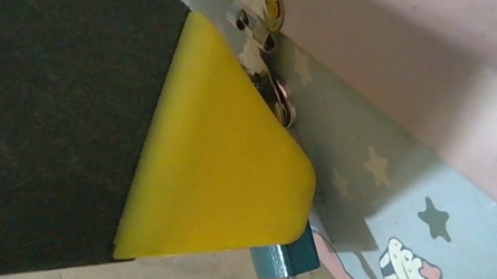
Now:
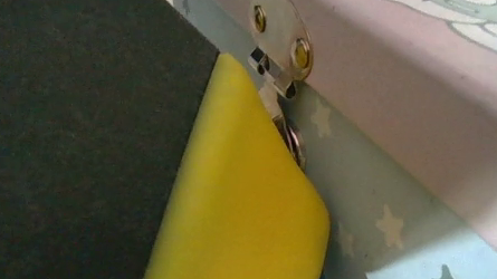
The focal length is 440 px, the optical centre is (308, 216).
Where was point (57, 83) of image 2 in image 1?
moved
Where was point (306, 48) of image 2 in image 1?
moved
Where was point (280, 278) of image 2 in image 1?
moved
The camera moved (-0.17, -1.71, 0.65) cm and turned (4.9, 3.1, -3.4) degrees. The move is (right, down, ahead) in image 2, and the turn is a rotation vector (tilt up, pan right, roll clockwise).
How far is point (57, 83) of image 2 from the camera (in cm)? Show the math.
Same point in image 1: it moved, so can't triangulate
Depth ≈ 4.6 cm
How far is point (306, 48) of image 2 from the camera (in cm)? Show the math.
Same point in image 1: it moved, so can't triangulate
Depth ≈ 6.9 cm
